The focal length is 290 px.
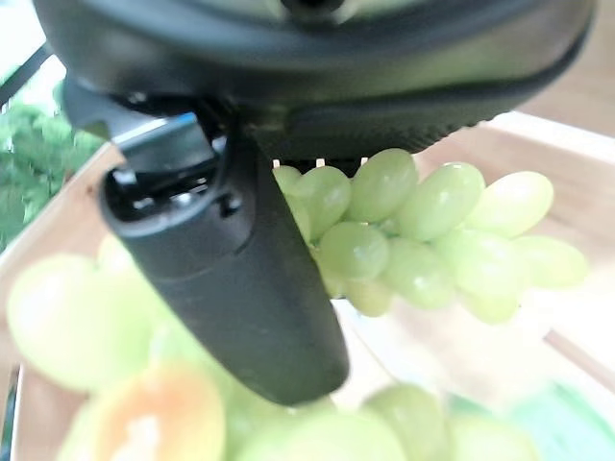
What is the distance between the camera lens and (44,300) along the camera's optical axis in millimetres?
63

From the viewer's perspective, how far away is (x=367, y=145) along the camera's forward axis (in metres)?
0.085

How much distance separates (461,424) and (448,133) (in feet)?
0.230

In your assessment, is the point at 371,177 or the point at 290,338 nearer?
the point at 290,338

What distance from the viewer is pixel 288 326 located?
0.065m

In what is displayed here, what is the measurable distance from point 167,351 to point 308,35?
70 mm

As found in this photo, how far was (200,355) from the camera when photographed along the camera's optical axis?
6.7 cm

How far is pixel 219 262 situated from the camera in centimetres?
5.2

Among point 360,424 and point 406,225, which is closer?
point 360,424

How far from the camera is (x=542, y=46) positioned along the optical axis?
4.4 centimetres

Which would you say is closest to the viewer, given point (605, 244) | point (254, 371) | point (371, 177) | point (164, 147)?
point (164, 147)

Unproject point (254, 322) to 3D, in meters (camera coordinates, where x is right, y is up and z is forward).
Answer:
(-0.011, -0.018, 0.061)

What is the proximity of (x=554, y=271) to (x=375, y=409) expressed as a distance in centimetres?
7.5

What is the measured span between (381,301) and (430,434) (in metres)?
0.042

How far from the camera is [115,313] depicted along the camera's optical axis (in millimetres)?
69

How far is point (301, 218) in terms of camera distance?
90mm

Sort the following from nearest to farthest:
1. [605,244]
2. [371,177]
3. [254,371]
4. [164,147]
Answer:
[164,147], [254,371], [371,177], [605,244]

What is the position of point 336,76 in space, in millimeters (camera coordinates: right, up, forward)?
(5, 25, 44)

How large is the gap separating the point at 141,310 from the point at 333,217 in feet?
0.203

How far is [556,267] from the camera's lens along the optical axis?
93mm

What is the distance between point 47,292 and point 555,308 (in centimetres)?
22.0

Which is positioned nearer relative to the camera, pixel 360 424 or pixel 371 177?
pixel 360 424

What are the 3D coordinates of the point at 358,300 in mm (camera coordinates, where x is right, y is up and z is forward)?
(18, -22, 100)
